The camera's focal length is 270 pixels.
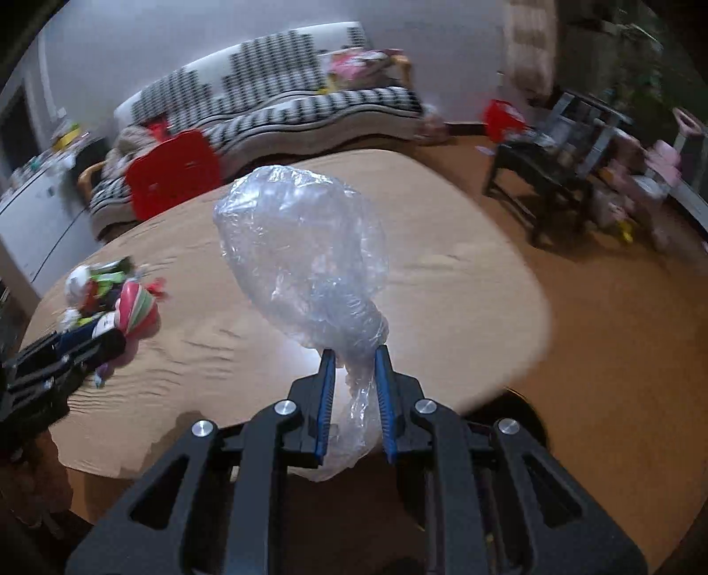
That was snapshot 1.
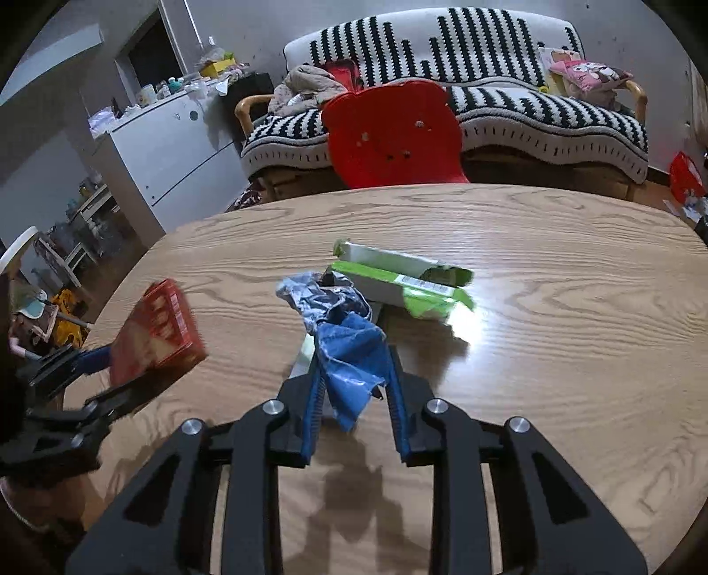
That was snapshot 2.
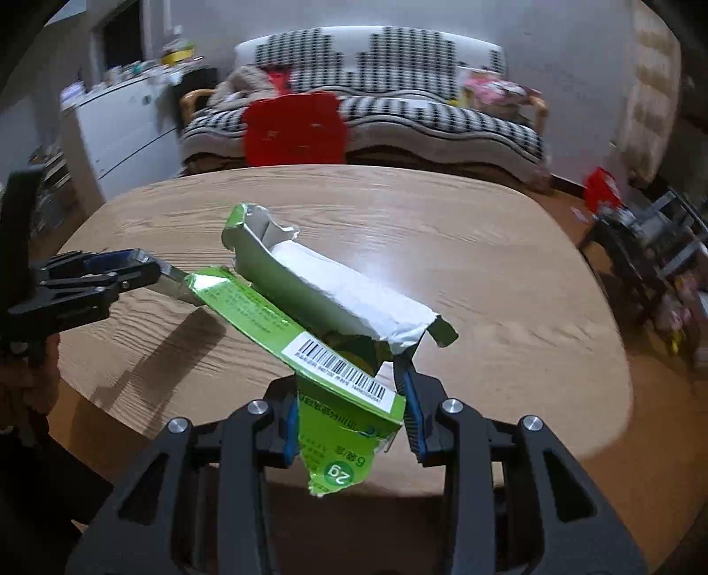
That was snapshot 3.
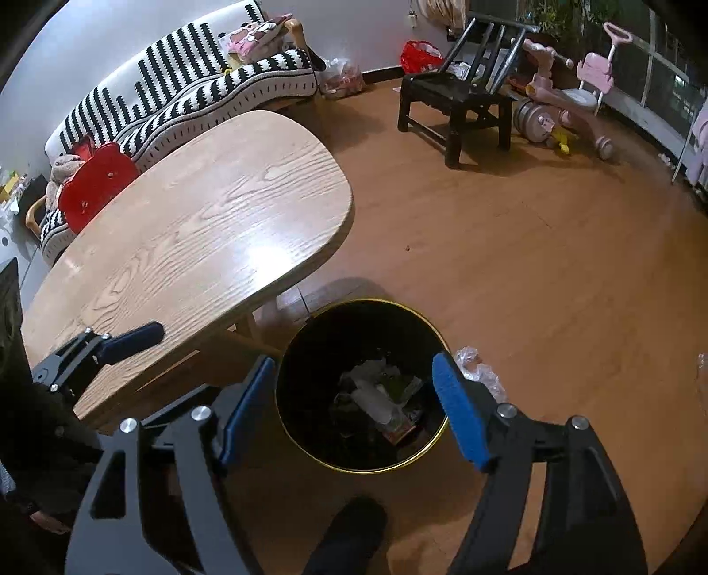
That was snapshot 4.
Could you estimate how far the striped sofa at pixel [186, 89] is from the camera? 93.3 cm.
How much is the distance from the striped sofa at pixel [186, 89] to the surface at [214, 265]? 149.3 cm.
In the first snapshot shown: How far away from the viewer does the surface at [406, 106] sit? 91.1 cm.
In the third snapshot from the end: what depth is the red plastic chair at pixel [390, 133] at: 59.4 cm.
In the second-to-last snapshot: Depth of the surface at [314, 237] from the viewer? 34.9 cm.
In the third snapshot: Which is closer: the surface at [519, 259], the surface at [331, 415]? The surface at [331, 415].
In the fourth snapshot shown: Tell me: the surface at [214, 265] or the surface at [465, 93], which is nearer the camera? The surface at [214, 265].
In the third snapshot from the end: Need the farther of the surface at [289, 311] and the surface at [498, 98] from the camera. The surface at [498, 98].
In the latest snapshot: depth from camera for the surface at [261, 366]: 10.7 cm.
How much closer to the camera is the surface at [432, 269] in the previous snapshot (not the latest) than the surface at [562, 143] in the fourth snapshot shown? 60.1 cm.
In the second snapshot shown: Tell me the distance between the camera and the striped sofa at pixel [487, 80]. 83.7 cm.
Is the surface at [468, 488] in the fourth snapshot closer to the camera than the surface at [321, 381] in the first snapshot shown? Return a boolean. False
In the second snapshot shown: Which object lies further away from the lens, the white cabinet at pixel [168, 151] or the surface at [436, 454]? The white cabinet at pixel [168, 151].
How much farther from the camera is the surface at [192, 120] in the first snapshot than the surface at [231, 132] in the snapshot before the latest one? 14.4 cm.
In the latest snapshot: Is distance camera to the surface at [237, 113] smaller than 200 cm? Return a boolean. True
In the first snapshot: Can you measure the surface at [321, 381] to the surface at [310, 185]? 7.8 cm.
